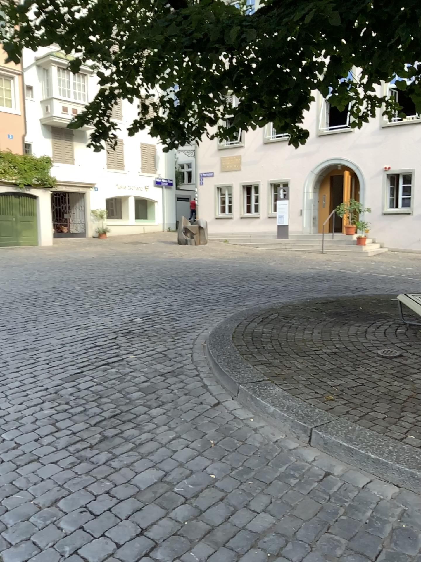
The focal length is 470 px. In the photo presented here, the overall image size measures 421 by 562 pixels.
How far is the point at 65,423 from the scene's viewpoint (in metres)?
3.19

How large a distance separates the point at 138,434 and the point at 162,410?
15.4 inches

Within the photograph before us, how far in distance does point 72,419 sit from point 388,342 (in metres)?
3.13

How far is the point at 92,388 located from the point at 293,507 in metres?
2.08

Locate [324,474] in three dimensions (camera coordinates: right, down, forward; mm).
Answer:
(608, 1046, 2506)

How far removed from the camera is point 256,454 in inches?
108

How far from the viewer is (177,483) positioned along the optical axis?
2.47m

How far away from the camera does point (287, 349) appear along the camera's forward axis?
4.54 m

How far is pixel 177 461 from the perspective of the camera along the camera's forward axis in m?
2.69

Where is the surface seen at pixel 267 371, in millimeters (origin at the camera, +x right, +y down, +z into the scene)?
(473, 771, 3924)

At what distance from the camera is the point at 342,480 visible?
8.00 feet

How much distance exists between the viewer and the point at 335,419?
9.71 ft

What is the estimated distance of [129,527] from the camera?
2.14 meters

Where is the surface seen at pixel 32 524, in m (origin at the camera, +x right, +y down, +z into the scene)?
(-0.83, 1.14, 2.18)

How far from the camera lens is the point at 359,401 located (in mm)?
3258

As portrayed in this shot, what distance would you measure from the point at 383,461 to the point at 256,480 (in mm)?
699
